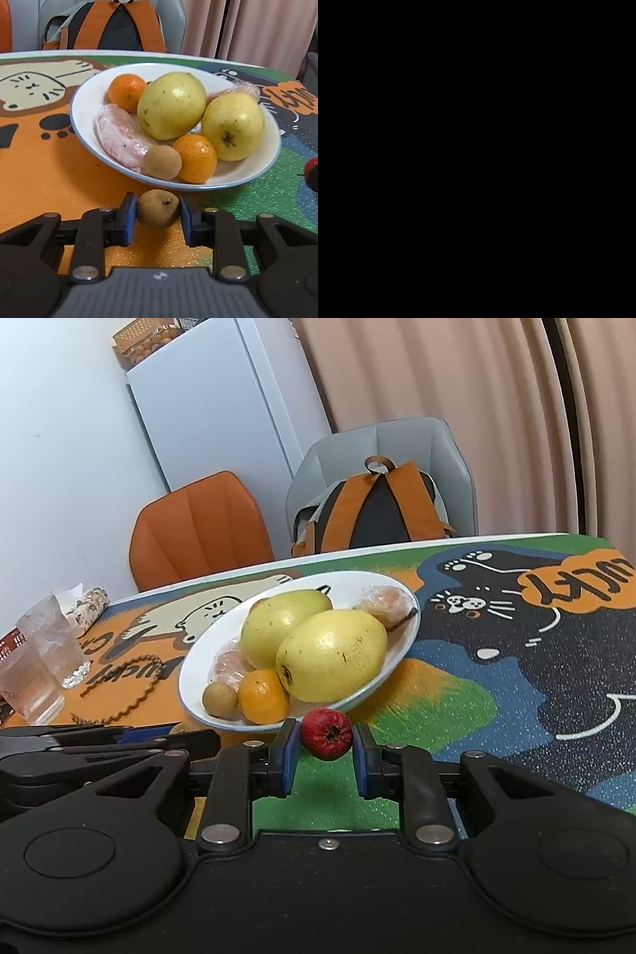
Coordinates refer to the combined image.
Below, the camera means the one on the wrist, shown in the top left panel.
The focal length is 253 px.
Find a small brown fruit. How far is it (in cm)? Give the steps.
Pixel: (162, 162)
Endpoints: (142, 157), (181, 166)
Size in pixels = sqrt((181 - 142)^2 + (166 - 157)^2) = 40 px
Real size ≈ 2.9 cm
Distance from the camera = focal length * real size / size in pixels = 253 * 2.9 / 40 = 18.3 cm
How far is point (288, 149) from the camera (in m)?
0.280
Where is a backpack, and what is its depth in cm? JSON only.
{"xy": [111, 25], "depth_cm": 64.6}
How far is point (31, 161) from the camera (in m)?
0.210
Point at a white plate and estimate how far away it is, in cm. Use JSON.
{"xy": [260, 163], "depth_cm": 19.9}
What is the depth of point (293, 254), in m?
0.061
